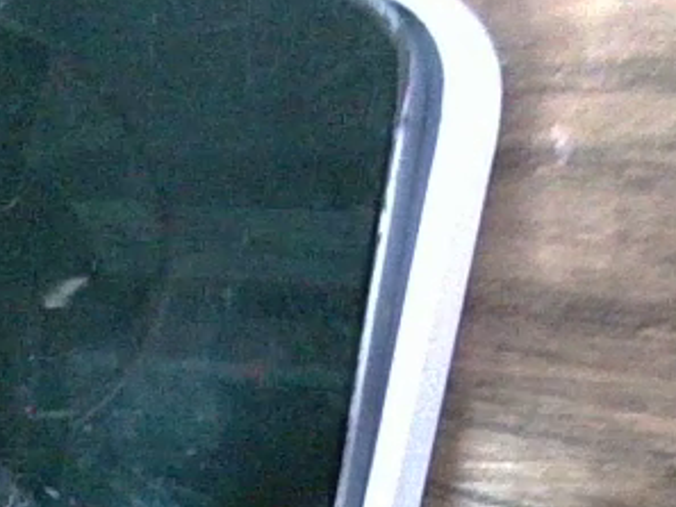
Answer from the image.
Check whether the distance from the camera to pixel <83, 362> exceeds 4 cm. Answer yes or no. Yes
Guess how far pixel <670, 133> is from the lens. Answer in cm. Depth: 9.3 cm.
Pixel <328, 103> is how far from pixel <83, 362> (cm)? It's about 4.1 cm.
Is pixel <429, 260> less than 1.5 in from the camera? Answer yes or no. No
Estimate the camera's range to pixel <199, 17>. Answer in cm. The depth is 9.5 cm.
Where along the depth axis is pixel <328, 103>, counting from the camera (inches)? 3.6 in from the camera.
